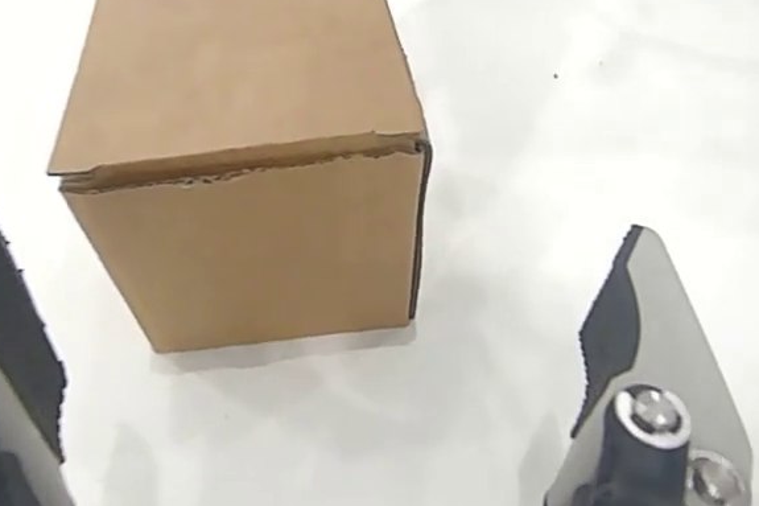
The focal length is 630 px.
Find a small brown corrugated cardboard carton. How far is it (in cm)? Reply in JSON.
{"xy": [242, 157], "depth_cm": 14.2}
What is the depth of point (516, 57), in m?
0.274
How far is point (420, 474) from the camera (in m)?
0.172
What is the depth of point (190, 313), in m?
0.187
